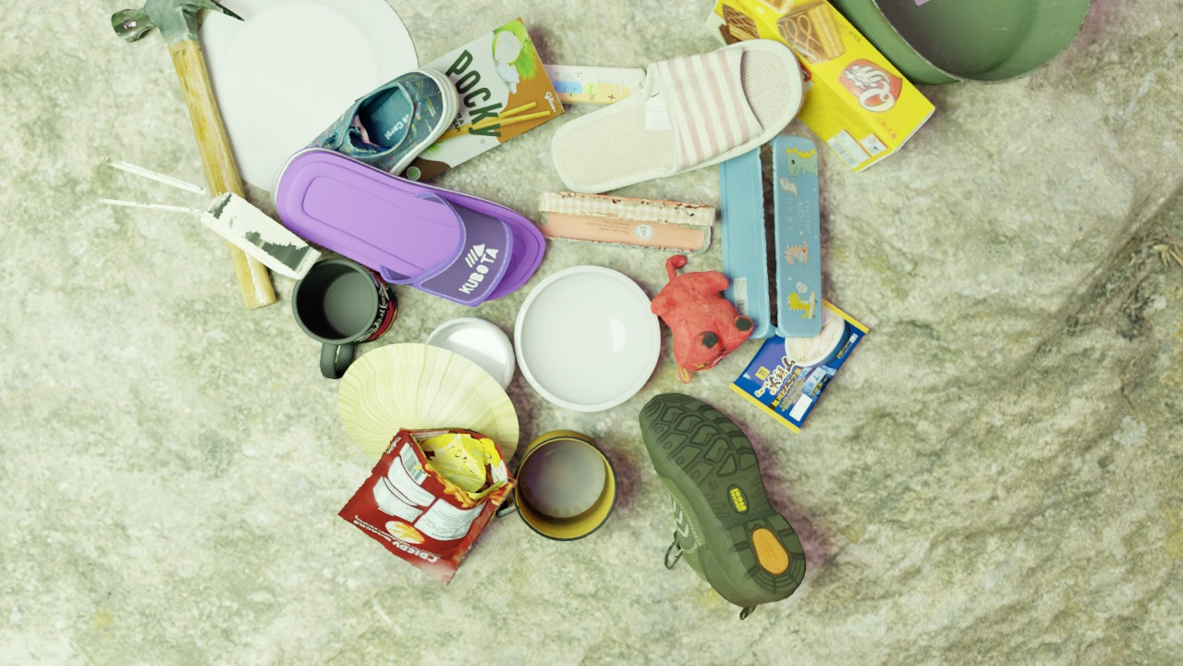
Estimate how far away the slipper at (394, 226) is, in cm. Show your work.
Opposite edges: (274, 188), (535, 272)
True size across the line of sight: about 25.8 cm
Size in the image = sqrt((535 - 274)^2 + (272 - 188)^2) = 274 px
Focal length: about 850 px
Distance from the camera = focal length * true size / size in the image = 850 * 25.8 / 274 = 80.0 cm
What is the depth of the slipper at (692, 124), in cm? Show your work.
Opposite edges: (550, 148), (803, 83)
True size across the line of sight: about 25.8 cm
Size in the image = sqrt((803 - 550)^2 + (148 - 83)^2) = 261 px
Distance from the camera = focal length * true size / size in the image = 850 * 25.8 / 261 = 84.0 cm
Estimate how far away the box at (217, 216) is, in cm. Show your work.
Opposite edges: (111, 166), (320, 252)
True size across the line of sight: about 20.7 cm
Size in the image = sqrt((320 - 111)^2 + (252 - 166)^2) = 226 px
Distance from the camera = focal length * true size / size in the image = 850 * 20.7 / 226 = 77.9 cm
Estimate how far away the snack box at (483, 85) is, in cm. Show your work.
Opposite edges: (402, 173), (557, 95)
True size across the line of sight: about 17.8 cm
Size in the image = sqrt((557 - 402)^2 + (173 - 95)^2) = 174 px
Distance from the camera = focal length * true size / size in the image = 850 * 17.8 / 174 = 87.0 cm
